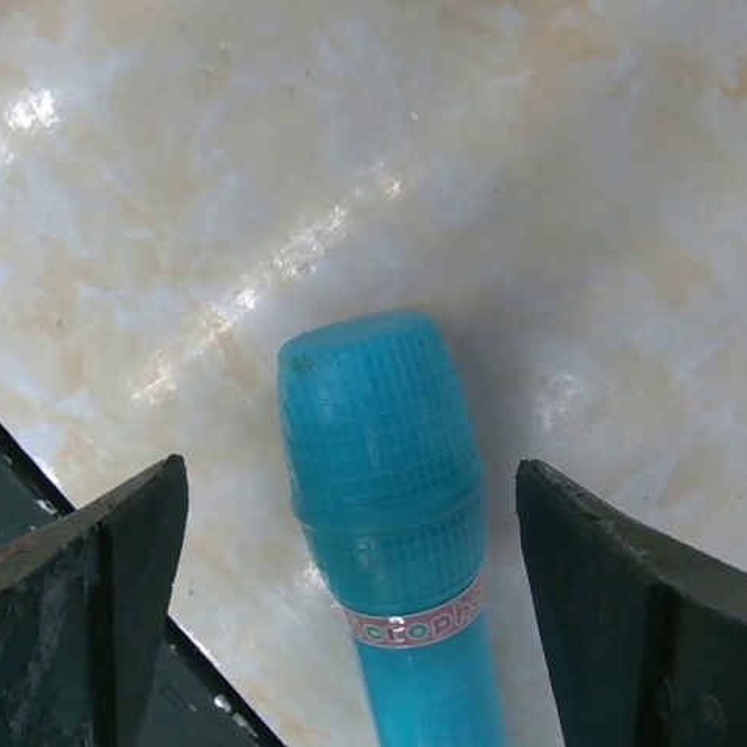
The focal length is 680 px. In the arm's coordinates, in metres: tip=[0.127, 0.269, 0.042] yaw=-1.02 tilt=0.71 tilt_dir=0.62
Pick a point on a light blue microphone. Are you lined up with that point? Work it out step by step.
Light blue microphone: pixel (384, 463)
Where the gripper would land if lowered vertically: (350, 471)
Offset right in the picture ≈ 0.008 m
Offset up in the picture ≈ 0.005 m
Picture right, in the arm's axes = (cos(yaw), sin(yaw)) = (cos(-1.02), sin(-1.02)) = (0.523, -0.852)
Picture up, in the arm's axes = (-sin(yaw), cos(yaw)) = (0.852, 0.523)
Move = offset right × picture right + offset up × picture up = 0.008 × (0.523, -0.852) + 0.005 × (0.852, 0.523) = (0.008, -0.004) m
New position = tip + move = (0.127, 0.269) + (0.008, -0.004) = (0.135, 0.265) m
Length of the move = √(0.008² + (-0.004)²) = 0.009 m
Lined up (within 0.02 m)? 0.009 < 0.02, so yes
